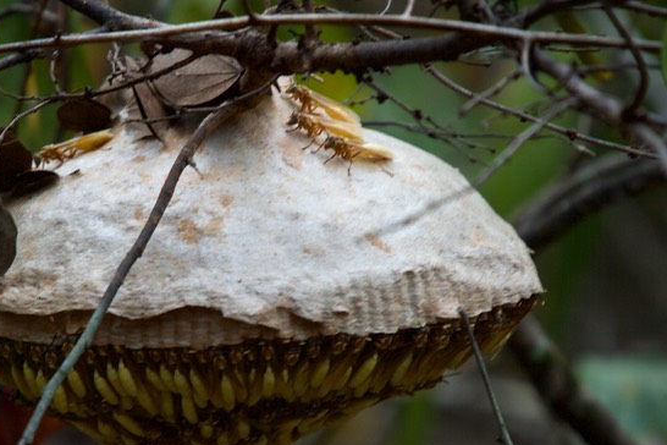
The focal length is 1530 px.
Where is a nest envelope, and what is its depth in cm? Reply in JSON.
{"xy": [236, 291], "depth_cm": 35.1}
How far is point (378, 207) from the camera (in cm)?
37.2
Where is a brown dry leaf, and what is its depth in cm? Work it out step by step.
Location: (196, 78)
Edges: (152, 82), (240, 76)
Apparent size = sqrt((240 - 152)^2 + (82 - 76)^2) = 88 px
True size: about 2.2 cm
Distance from the camera = focal length * true size / apparent size = 1530 * 2.2 / 88 = 38.3 cm
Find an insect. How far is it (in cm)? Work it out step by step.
Location: (324, 126)
Edges: (287, 120), (362, 135)
Apparent size = sqrt((362 - 287)^2 + (135 - 120)^2) = 76 px
True size: about 1.9 cm
Distance from the camera = focal length * true size / apparent size = 1530 * 1.9 / 76 = 38.2 cm
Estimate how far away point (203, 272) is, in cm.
35.4
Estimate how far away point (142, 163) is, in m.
0.38
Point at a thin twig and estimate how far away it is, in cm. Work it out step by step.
Location: (536, 119)
Edges: (426, 70), (654, 155)
Apparent size = sqrt((654 - 426)^2 + (155 - 70)^2) = 243 px
True size: about 6.2 cm
Distance from the camera = focal length * true size / apparent size = 1530 * 6.2 / 243 = 39.0 cm
